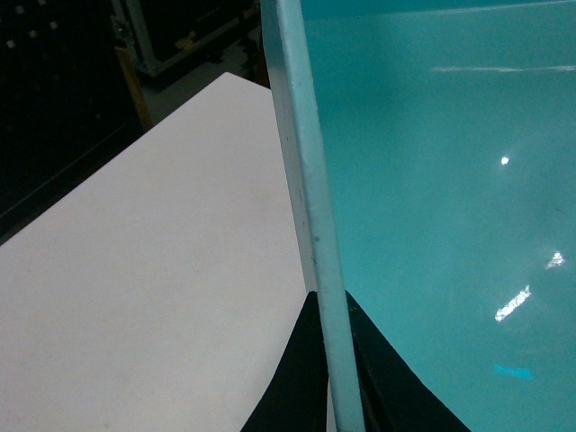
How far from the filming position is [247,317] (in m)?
0.359

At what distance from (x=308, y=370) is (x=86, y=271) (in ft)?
1.275

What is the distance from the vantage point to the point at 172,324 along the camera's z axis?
0.353 meters

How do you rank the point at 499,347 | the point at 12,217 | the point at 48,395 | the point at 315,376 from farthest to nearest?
1. the point at 12,217
2. the point at 48,395
3. the point at 499,347
4. the point at 315,376

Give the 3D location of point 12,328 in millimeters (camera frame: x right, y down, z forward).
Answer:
(-273, 100, 348)

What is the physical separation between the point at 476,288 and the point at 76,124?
32.63 inches

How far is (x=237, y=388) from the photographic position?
1.047 feet

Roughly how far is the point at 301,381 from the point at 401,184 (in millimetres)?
117

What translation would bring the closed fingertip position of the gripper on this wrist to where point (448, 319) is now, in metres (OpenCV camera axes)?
(0.058, 0.019, 0.059)

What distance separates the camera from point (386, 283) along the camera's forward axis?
6.33 inches

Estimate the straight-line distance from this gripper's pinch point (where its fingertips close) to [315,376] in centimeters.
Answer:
3.3

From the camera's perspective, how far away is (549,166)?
0.566 feet

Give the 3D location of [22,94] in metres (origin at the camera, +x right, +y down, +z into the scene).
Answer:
(-0.496, -0.236, 0.657)

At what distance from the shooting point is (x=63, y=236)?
0.410 meters

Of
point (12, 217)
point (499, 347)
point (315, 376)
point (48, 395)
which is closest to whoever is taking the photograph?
point (315, 376)

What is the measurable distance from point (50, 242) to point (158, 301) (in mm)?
152

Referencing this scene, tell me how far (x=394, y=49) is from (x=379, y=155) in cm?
5.3

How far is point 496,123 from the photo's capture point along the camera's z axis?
6.88 inches

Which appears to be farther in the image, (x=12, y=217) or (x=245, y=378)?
(x=12, y=217)

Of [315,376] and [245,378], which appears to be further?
[245,378]

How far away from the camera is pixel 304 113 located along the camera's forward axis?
0.203 feet

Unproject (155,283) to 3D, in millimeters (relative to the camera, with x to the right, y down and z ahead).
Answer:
(-147, 62, 378)

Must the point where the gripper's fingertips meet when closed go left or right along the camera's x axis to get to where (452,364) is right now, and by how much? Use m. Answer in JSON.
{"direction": "right", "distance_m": 0.058}

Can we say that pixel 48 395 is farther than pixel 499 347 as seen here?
Yes

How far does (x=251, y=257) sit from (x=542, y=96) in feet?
0.970

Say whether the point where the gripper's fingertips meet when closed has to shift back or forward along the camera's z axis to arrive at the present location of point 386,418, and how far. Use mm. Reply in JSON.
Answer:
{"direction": "back", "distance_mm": 37}

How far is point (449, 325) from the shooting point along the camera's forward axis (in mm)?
159
